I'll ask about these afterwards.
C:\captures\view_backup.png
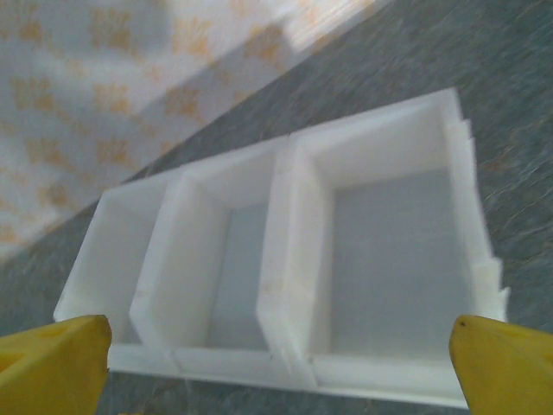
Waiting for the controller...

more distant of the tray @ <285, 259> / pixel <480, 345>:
The tray @ <285, 259>
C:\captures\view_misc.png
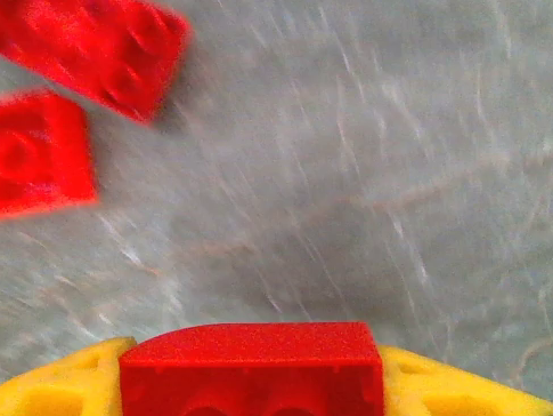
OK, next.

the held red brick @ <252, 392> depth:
0.078 m
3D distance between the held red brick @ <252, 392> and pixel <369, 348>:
0.023 m
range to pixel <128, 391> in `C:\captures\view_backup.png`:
0.331 m
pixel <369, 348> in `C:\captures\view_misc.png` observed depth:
0.083 m
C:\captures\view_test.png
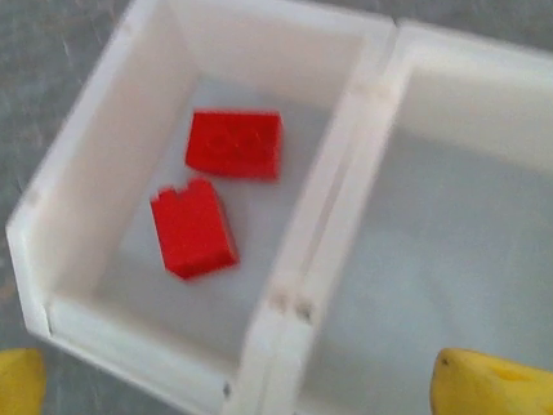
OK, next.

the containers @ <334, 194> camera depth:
0.189 m
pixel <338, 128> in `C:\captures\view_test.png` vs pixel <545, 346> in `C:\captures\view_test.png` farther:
Pixel <545, 346> in `C:\captures\view_test.png`
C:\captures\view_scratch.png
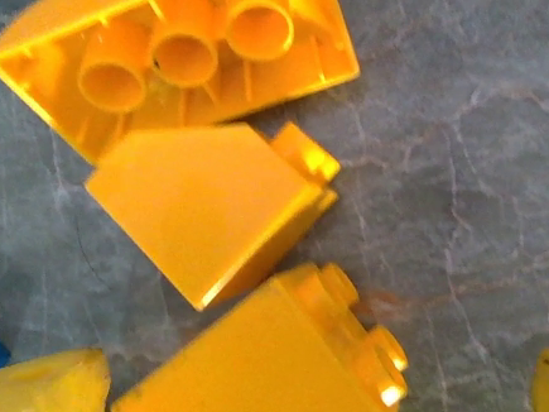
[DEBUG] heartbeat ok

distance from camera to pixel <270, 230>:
0.082 m
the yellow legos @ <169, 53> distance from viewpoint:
0.097 m
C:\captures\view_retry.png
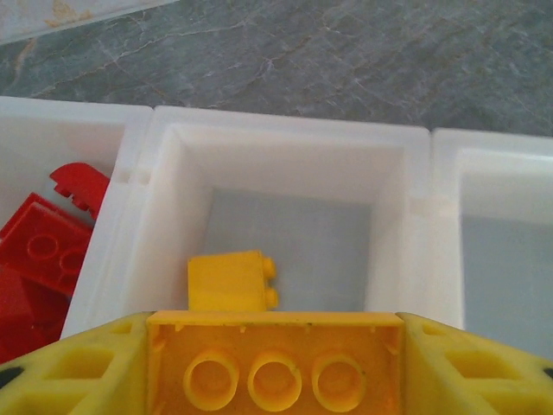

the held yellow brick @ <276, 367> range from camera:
0.081 m
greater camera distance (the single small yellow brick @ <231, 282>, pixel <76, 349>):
The single small yellow brick @ <231, 282>
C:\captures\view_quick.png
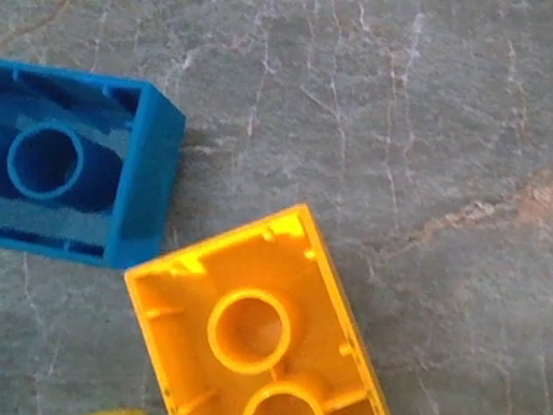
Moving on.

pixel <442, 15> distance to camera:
0.117 m
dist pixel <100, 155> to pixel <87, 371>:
0.044 m
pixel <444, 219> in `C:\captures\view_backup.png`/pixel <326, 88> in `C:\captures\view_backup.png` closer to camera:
Pixel <444, 219> in `C:\captures\view_backup.png`
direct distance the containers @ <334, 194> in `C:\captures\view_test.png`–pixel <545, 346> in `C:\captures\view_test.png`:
0.129 m
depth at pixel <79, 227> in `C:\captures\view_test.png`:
0.234 m
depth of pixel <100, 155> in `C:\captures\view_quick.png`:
0.106 m
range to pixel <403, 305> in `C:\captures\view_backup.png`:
0.241 m
